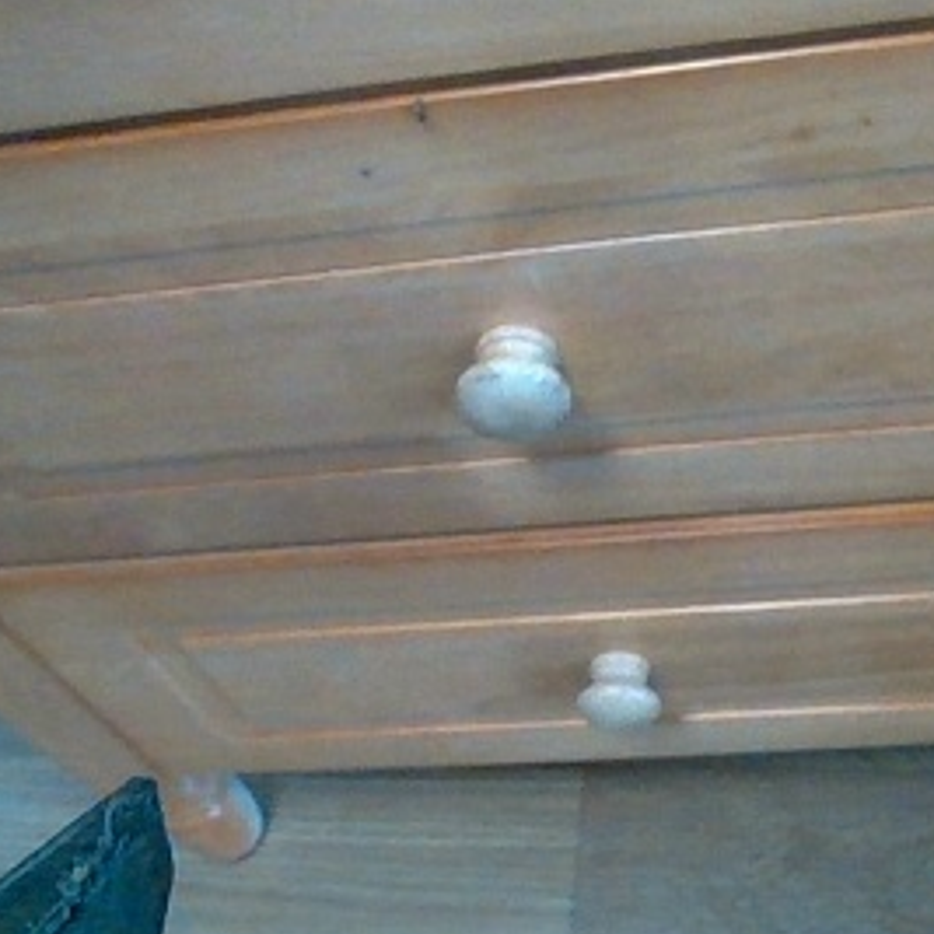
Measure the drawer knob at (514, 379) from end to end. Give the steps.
Actual size ≈ 2.4 cm
Edge pixels: (514, 327), (514, 439)
Size in pixels = 439 - 327 = 112 px
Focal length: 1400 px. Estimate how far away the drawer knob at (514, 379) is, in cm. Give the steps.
Distance from the camera = focal length * actual size / size in pixels = 1400 * 2.4 / 112 = 30.0 cm
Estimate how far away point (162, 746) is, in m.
0.498
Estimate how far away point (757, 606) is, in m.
0.395
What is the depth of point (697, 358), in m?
0.307
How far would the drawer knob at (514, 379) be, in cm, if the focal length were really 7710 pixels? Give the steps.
Distance from the camera = focal length * actual size / size in pixels = 7710 * 2.4 / 112 = 165.2 cm
